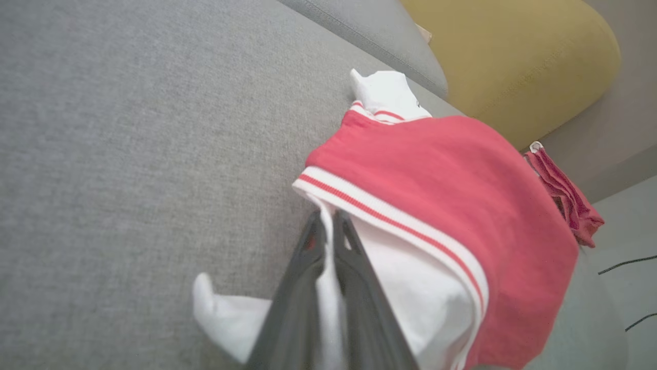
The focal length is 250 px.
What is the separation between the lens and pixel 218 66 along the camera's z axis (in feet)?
0.52

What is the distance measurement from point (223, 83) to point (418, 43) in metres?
0.75

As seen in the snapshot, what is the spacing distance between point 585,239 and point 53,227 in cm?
65.0

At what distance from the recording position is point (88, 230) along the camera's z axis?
0.284ft

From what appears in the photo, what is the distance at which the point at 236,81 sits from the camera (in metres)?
0.16

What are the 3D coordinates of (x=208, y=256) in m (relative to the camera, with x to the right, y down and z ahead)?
(-0.050, 0.025, 0.104)

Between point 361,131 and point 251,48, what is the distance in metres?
0.11

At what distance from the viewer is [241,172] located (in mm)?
129

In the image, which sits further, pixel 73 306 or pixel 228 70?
pixel 228 70

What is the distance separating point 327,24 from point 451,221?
534 mm

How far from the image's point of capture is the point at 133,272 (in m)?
0.09

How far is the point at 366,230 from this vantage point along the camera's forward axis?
10.3cm

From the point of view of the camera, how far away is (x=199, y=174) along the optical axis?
117mm

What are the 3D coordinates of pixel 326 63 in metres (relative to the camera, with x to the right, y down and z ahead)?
(-0.001, -0.126, 0.239)

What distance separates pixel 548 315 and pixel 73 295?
0.21 metres

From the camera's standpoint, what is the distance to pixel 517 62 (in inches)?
24.09

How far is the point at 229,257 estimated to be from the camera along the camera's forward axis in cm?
10.8

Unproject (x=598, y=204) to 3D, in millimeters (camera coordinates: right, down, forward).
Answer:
(921, 30, 806)

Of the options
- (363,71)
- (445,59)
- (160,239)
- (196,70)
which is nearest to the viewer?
(160,239)

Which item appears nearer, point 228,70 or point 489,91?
point 228,70

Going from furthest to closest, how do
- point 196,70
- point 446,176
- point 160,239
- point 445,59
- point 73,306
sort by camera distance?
point 445,59 → point 196,70 → point 446,176 → point 160,239 → point 73,306

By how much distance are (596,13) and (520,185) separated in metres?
0.80
